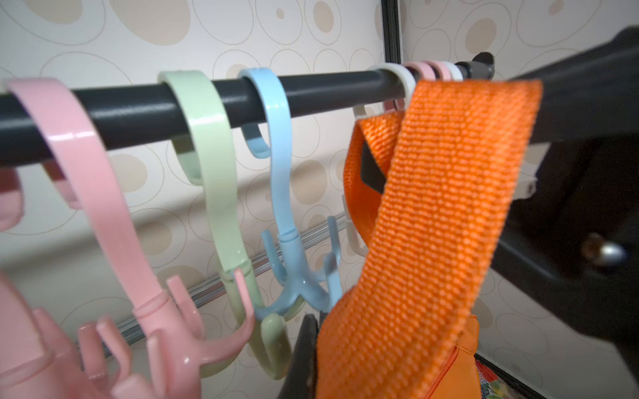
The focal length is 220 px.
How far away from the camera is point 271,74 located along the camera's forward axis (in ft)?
0.295

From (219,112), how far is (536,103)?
0.285ft

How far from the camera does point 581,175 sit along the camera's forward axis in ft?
0.206

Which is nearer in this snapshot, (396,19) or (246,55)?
(246,55)

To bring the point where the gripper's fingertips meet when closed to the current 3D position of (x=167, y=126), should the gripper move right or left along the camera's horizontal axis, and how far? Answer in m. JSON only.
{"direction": "left", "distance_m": 0.051}

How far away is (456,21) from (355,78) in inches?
22.34

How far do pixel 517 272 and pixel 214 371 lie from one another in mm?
120

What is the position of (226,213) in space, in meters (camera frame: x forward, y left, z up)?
(0.093, 0.037, -0.006)

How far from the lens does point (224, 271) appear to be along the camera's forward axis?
0.104 m

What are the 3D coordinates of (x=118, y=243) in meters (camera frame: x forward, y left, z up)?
(0.070, 0.062, -0.013)

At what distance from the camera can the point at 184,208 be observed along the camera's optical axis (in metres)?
0.415

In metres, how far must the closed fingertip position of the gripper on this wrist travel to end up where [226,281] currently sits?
0.046

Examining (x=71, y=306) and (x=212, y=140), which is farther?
(x=71, y=306)

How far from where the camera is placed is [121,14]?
1.074 feet

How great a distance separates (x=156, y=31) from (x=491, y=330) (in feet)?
3.326

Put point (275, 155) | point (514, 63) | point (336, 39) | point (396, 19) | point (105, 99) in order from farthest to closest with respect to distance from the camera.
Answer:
point (396, 19) → point (336, 39) → point (514, 63) → point (275, 155) → point (105, 99)

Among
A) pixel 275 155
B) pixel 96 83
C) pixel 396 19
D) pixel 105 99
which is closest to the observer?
pixel 105 99

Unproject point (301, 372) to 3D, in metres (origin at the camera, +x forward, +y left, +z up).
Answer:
(0.064, 0.004, -0.046)

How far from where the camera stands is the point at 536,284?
6.3cm

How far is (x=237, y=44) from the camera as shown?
0.419m

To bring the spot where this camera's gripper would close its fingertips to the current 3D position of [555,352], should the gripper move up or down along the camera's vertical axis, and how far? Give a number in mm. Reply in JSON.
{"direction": "down", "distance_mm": 292}

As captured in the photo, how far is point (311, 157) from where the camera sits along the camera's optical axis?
551 mm

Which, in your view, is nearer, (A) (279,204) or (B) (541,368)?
(A) (279,204)

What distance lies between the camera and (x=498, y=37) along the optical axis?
1.474 feet

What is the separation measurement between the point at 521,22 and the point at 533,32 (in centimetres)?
2.9

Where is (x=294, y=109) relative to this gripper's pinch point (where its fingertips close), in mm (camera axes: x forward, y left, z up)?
(7, 10, 89)

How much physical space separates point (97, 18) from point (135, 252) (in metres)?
0.432
